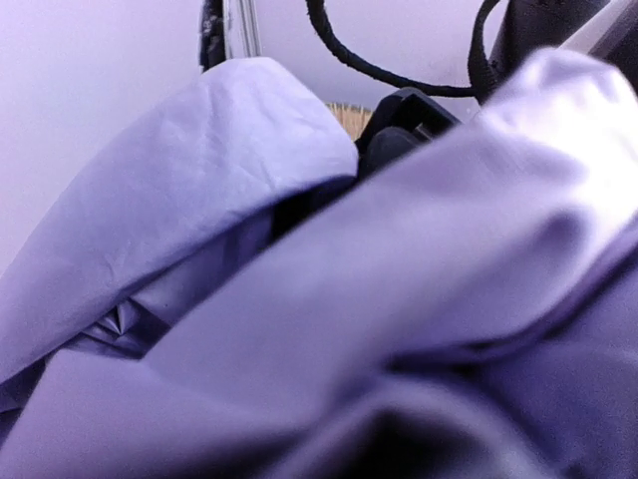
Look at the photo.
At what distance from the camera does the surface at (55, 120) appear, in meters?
0.430 meters

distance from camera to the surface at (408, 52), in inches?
24.7 inches

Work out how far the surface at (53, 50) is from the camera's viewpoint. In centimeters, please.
36.9 centimeters

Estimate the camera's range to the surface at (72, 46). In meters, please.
0.396 meters

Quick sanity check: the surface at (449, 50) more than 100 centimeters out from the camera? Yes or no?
no

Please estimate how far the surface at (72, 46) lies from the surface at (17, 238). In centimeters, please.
32.0 centimeters

